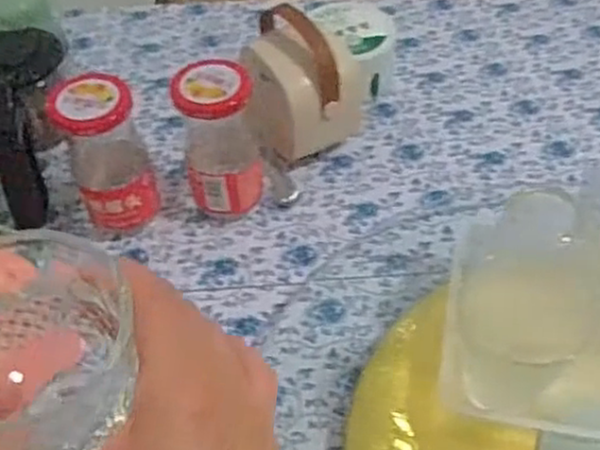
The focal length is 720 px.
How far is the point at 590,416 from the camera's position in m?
0.436

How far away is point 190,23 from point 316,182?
279 millimetres

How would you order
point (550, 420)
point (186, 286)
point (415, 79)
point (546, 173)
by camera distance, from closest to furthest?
point (550, 420)
point (186, 286)
point (546, 173)
point (415, 79)

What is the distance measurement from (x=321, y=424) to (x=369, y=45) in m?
0.363

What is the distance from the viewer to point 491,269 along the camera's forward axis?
44.9 centimetres

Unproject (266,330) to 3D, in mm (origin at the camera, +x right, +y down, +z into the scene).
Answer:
(-24, 77, 528)

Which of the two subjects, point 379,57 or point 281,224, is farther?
point 379,57

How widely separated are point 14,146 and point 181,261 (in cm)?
15.2

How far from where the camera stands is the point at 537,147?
650mm

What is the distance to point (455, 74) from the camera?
72.6 cm

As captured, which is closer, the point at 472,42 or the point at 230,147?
the point at 230,147

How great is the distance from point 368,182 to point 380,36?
0.152 metres

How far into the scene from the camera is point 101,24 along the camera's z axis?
793 mm

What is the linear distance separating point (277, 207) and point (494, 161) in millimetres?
199

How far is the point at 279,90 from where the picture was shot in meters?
0.592

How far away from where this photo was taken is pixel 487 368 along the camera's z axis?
1.470 feet

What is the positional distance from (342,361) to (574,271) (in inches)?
6.70

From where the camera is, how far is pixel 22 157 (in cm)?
55.7

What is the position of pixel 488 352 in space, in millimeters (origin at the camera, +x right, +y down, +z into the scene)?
(118, 80, 449)

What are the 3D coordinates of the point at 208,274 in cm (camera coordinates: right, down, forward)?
(-7.2, 3.9, 56.6)

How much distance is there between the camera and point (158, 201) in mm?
616

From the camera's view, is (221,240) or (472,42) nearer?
(221,240)

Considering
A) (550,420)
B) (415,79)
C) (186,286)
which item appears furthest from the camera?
(415,79)
